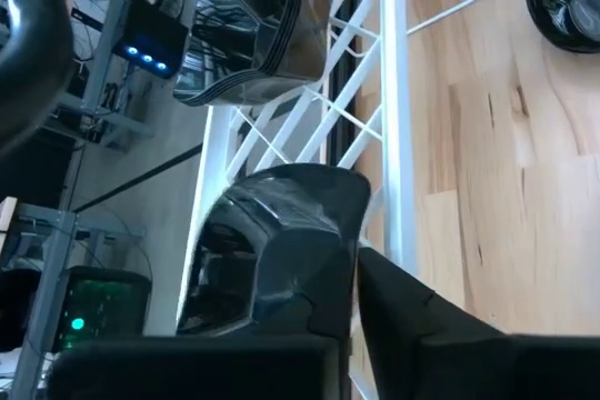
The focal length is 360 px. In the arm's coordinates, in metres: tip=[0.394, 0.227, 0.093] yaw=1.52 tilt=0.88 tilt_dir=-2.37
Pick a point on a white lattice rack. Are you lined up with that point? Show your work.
White lattice rack: at (385, 128)
Spot straight below the gripper: (508, 272)
Gap right in the image ≈ 0.001 m
Gap up in the image ≈ 0.050 m
Image right, in the arm's axes = (cos(yaw), sin(yaw)) = (cos(1.52), sin(1.52)) = (0.051, 0.999)
Image up, in the arm's axes = (-sin(yaw), cos(yaw)) = (-0.999, 0.051)
Move = gap right * image right + gap up * image up = 0.001 * (0.051, 0.999) + 0.050 * (-0.999, 0.051) = (-0.050, 0.004) m
Target = tip + move = (0.394, 0.227) + (-0.050, 0.004) = (0.344, 0.231) m
Length of the move = sqrt((-0.050)^2 + 0.004^2) = 0.050 m
Lined up (within 0.02 m)? 0.050 >= 0.02, so no
